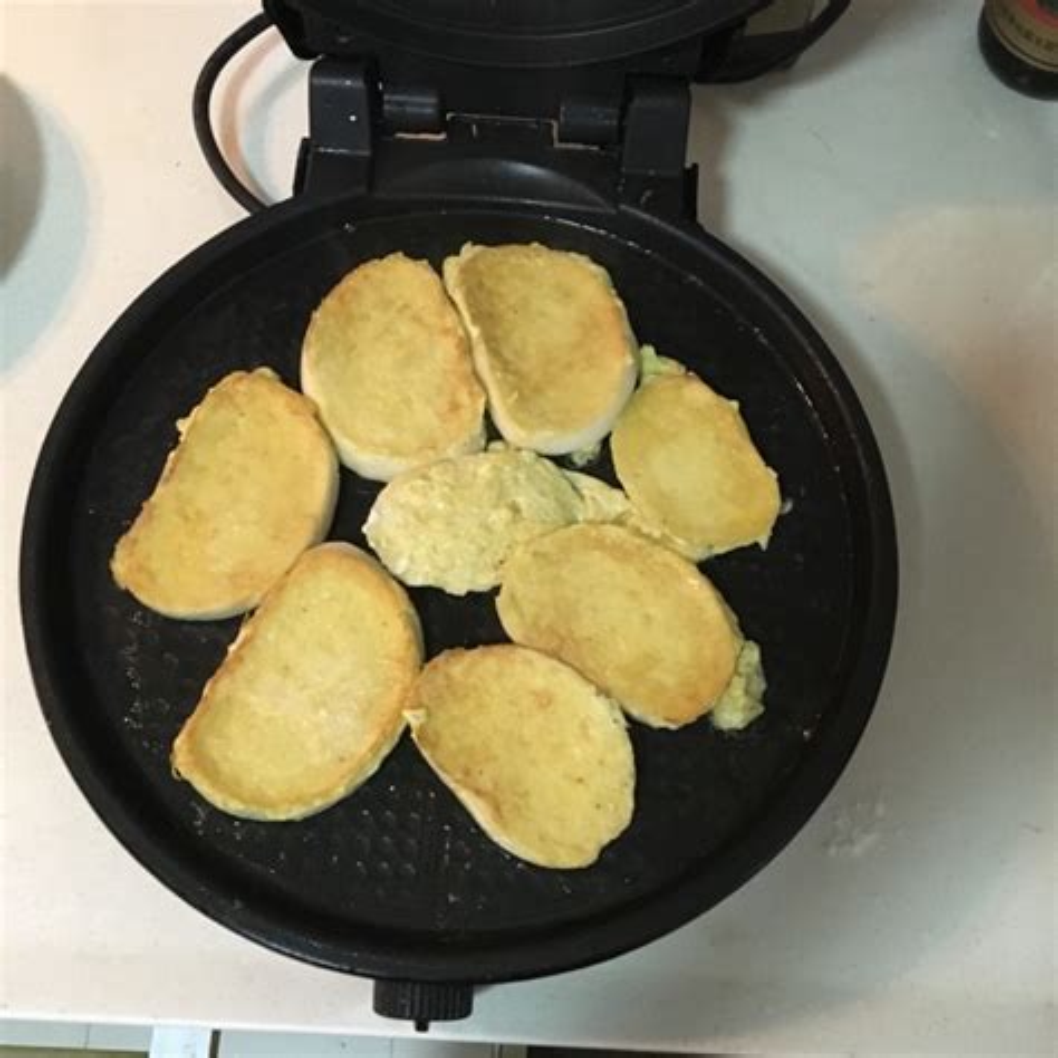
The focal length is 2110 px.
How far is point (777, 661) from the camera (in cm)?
74.9
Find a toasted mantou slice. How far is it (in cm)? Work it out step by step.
Position in the image: (306, 690)
Endpoints: (224, 811), (385, 572)
Size in pixels = √((385 - 224)² + (811 - 572)²) = 288 px
True size ≈ 10.0 cm
Distance = focal length × true size / size in pixels = 2110 × 10.0 / 288 = 73.3 cm
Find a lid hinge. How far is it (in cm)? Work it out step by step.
Position in the image: (496, 143)
Endpoints: (309, 135), (684, 157)
Size in pixels = √((684 - 309)² + (157 - 135)²) = 376 px
True size ≈ 14.1 cm
Distance = focal length × true size / size in pixels = 2110 × 14.1 / 376 = 79.1 cm
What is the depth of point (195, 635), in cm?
75.2
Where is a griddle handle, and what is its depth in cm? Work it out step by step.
Position in the image: (422, 1001)
Endpoints: (376, 998), (472, 1005)
Size in pixels = √((472 - 376)² + (1005 - 998)²) = 96 px
True size ≈ 3.2 cm
Distance = focal length × true size / size in pixels = 2110 × 3.2 / 96 = 70.3 cm
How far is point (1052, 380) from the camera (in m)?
0.856
